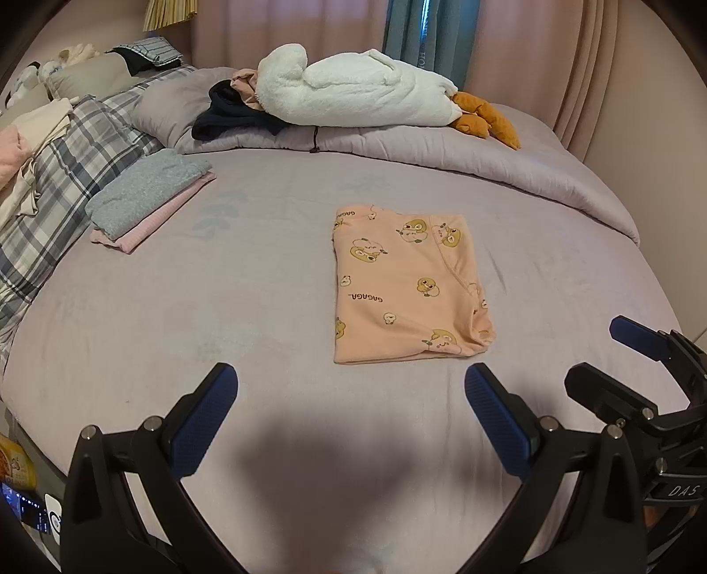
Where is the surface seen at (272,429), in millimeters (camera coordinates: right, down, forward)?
(-71, 124, 202)

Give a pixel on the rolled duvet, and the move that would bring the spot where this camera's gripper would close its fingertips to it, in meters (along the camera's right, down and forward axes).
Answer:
(486,159), offset (0.302, -0.326, 0.380)

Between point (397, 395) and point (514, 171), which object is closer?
point (397, 395)

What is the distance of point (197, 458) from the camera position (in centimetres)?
6.3

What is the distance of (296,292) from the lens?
0.299 m

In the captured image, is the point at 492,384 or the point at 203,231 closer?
the point at 492,384

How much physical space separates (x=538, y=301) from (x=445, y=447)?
247mm

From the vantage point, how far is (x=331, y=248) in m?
0.348

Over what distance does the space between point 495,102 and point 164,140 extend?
137.5cm

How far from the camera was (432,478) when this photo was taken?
0.181 metres

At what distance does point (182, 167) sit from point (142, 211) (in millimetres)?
118

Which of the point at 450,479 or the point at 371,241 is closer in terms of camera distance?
the point at 450,479

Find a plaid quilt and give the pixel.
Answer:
(58, 177)

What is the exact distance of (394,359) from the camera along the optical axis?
0.252 meters

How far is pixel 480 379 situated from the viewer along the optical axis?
0.091m

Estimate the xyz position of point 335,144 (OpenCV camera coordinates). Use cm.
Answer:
(-4.2, -31.6, 53.3)

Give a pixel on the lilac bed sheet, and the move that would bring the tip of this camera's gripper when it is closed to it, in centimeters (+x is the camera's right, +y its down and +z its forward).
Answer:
[221, 309], offset (-14.8, -1.0, 14.4)

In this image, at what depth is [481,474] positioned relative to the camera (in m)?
0.181

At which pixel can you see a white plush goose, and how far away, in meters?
[354, 88], 0.428 meters

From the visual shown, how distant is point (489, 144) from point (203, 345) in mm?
710

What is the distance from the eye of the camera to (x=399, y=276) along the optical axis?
1.006 feet
